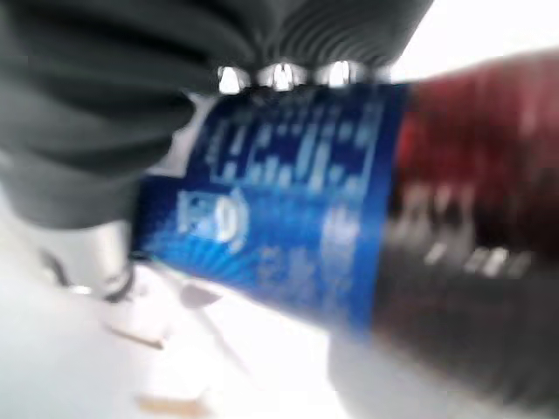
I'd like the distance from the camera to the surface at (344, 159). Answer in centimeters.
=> ~7.0 cm
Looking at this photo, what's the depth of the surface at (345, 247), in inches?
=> ~2.8 in
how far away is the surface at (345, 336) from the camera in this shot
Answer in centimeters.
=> ~8.1 cm
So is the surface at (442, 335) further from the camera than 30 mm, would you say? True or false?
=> True
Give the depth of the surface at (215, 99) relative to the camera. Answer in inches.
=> ~3.0 in
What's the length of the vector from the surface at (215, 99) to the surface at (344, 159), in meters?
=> ~0.038 m
